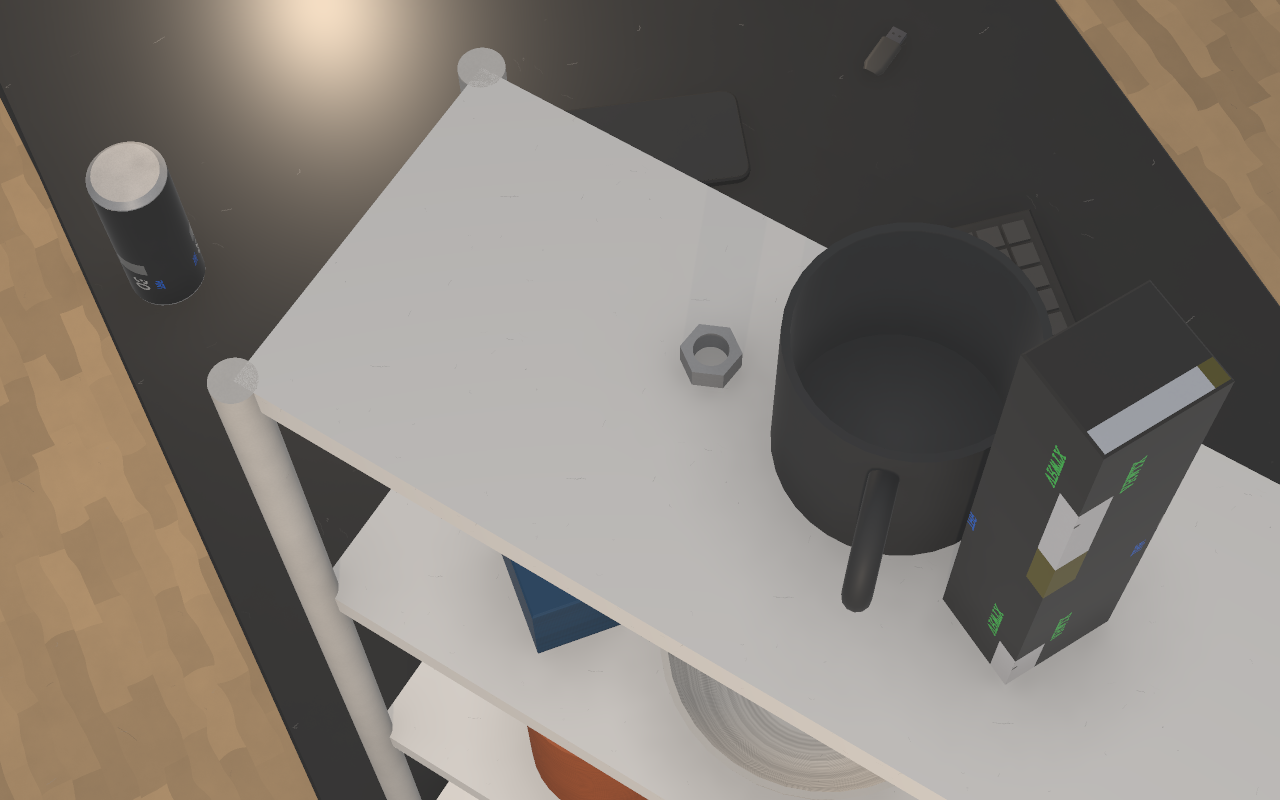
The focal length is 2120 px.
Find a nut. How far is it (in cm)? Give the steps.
Position in the image: (705, 340)
Opposite edges: (680, 352), (741, 359)
Size in pixels = sqrt((741 - 680)^2 + (359 - 352)^2) = 61 px
Actual size: about 2.1 cm
Depth = focal length * actual size / size in pixels = 2120 * 2.1 / 61 = 73.0 cm
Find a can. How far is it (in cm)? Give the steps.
Position in the image: (146, 222)
Opposite edges: (110, 239), (182, 208)
Size in pixels = sqrt((182 - 110)^2 + (239 - 208)^2) = 78 px
Actual size: about 5.1 cm
Depth = focal length * actual size / size in pixels = 2120 * 5.1 / 78 = 138.6 cm
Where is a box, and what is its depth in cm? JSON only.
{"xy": [1081, 476], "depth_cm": 55.8}
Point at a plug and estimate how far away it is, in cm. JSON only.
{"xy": [884, 52], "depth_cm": 156.2}
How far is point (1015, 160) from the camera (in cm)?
152.7
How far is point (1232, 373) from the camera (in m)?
1.449
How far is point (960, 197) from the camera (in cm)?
151.4
